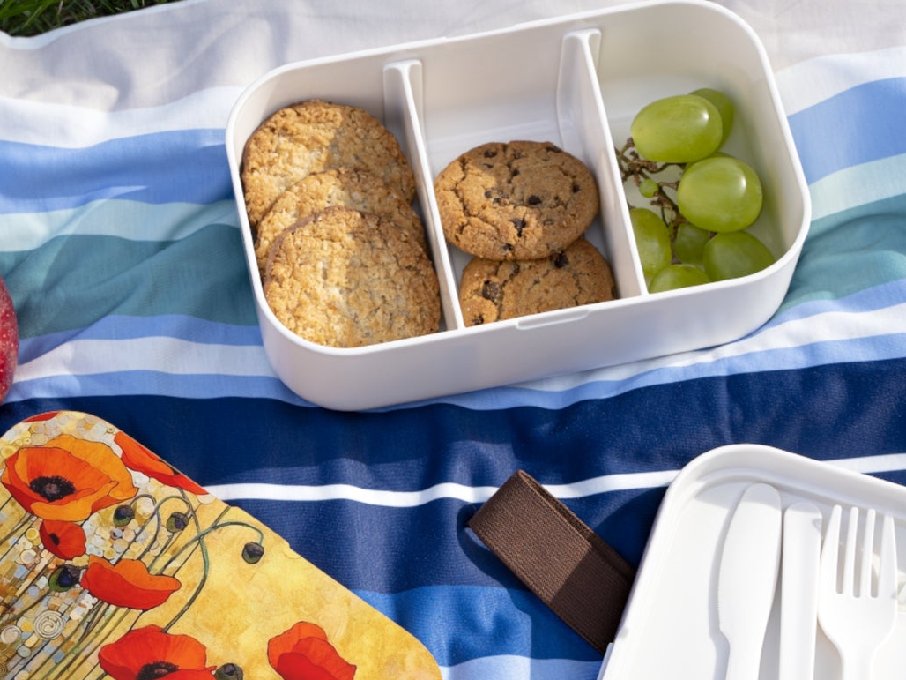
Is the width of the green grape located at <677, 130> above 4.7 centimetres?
Nope
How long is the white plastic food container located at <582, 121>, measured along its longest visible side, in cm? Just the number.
17.8
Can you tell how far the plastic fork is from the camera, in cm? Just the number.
58.9
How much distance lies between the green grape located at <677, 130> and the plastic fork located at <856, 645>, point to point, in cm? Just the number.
17.2
